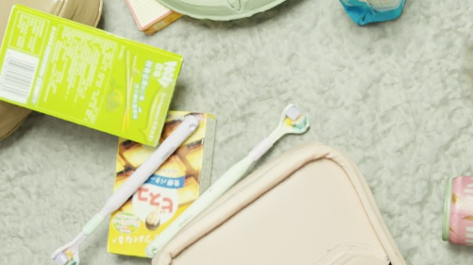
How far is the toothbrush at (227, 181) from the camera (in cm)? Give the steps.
Edge pixels: (152, 258), (300, 110)
Actual size across the line of sight ≈ 18.7 cm
Apparent size = √((300 - 152)² + (258 - 110)²) = 209 px
Focal length ≈ 870 px
Distance from the camera = focal length · actual size / apparent size = 870 · 18.7 / 209 = 77.8 cm
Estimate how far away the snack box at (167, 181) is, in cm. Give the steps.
Edge pixels: (214, 116), (108, 252)
Actual size across the line of sight ≈ 16.2 cm
Apparent size = √((214 - 108)² + (252 - 116)²) = 172 px
Distance from the camera = focal length · actual size / apparent size = 870 · 16.2 / 172 = 81.9 cm
